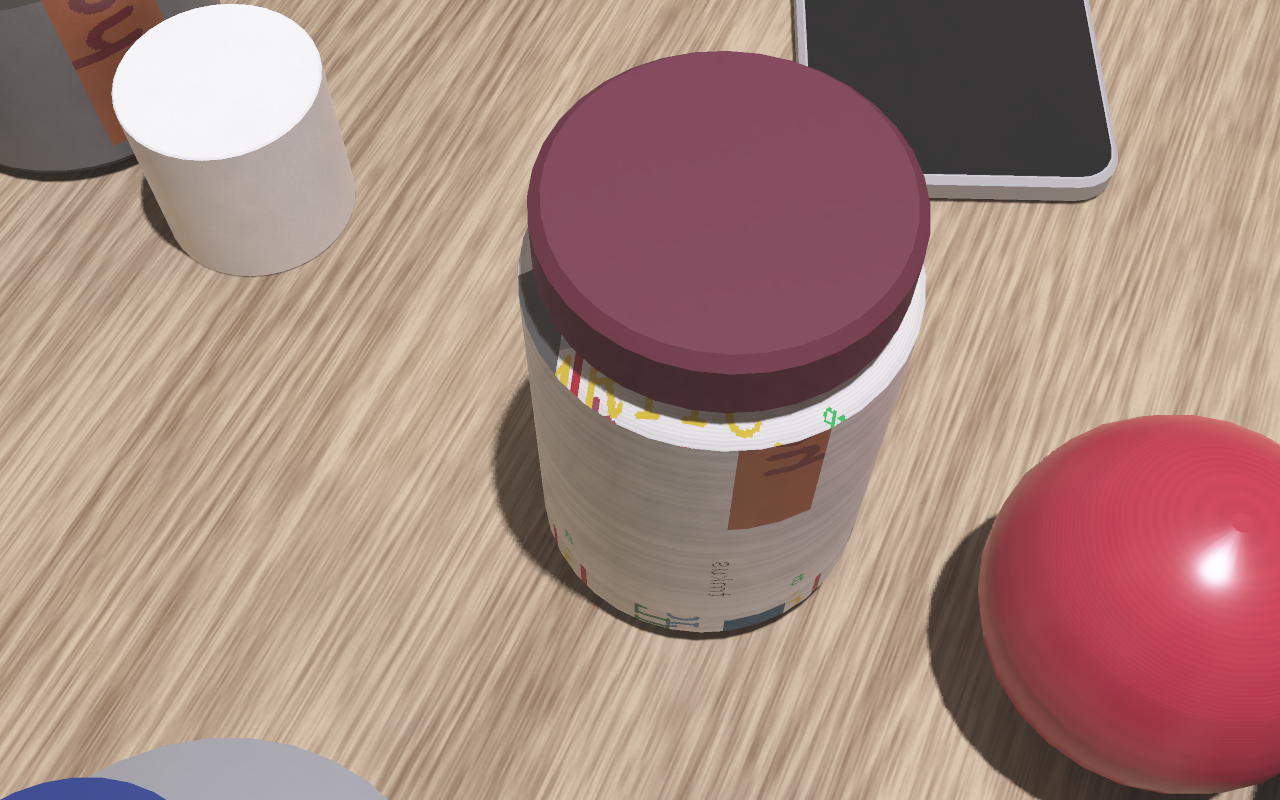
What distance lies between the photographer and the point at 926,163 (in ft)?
1.08

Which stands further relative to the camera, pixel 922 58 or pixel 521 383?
pixel 922 58

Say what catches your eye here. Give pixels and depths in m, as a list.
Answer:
- ball (1144, 602): 0.218 m

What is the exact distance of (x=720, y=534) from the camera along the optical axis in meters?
0.23

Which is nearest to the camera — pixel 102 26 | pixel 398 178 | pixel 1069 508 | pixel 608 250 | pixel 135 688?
pixel 608 250

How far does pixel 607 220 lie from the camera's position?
0.661 feet

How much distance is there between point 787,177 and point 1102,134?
159 mm

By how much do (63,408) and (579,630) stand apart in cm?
12.5

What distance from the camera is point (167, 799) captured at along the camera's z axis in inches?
5.82

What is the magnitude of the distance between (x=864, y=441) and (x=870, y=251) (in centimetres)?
3.8

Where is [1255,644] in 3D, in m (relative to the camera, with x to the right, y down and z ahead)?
(0.095, 0.038, 0.214)

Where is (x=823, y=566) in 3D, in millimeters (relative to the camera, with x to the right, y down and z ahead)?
(36, 32, 268)

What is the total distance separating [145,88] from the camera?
0.29m

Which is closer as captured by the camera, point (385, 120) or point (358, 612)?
point (358, 612)

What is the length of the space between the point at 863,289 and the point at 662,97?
0.149 ft

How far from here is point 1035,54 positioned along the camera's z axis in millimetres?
346

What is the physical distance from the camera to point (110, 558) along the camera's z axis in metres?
0.29

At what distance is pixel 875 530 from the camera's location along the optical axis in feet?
0.95
